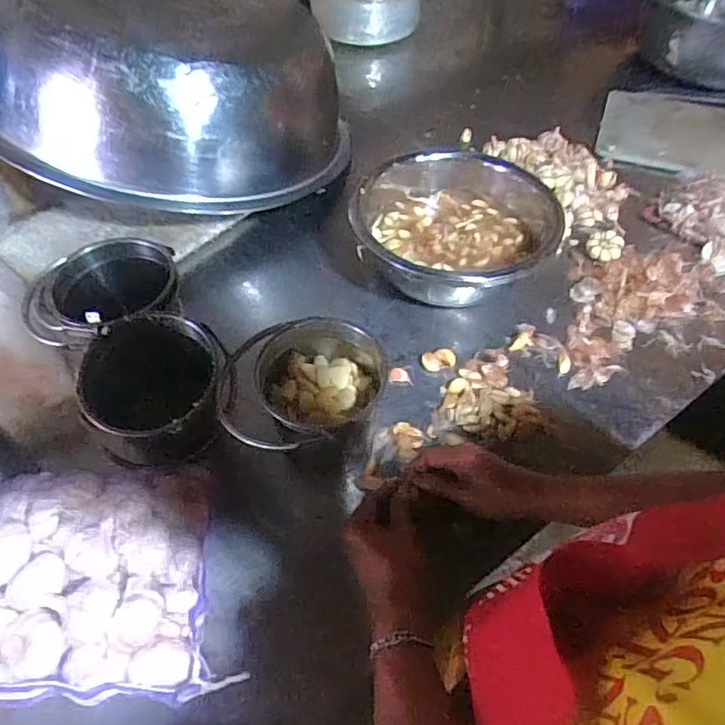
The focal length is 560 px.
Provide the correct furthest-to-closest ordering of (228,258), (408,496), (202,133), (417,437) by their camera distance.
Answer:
(228,258), (202,133), (417,437), (408,496)

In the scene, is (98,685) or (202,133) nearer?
(98,685)

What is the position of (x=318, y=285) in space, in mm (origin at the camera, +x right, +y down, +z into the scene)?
(-65, -115, 828)

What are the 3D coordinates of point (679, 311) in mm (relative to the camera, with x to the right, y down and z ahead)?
(440, -71, 774)

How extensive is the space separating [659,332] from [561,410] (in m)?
0.20

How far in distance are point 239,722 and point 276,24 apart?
3.618 ft

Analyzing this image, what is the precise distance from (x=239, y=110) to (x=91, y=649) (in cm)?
65.8

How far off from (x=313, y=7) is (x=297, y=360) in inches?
36.08

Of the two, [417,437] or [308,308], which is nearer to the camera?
[417,437]

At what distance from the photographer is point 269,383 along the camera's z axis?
589 millimetres

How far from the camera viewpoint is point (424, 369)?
72.0 cm

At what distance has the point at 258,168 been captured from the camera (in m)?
0.83

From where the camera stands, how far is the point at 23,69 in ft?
2.39

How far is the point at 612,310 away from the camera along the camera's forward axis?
30.52 inches

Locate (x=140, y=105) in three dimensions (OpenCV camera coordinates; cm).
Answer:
(-28.3, -32.6, 70.8)

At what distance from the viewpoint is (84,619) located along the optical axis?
0.43 m

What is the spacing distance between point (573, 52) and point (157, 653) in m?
1.38

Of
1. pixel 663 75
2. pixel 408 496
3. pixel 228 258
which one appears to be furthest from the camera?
pixel 663 75

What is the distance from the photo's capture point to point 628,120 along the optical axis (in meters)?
1.08

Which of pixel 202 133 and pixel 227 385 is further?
pixel 202 133

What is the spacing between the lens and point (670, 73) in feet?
3.65

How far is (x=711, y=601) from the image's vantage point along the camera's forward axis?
265 millimetres

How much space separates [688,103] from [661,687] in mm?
1171
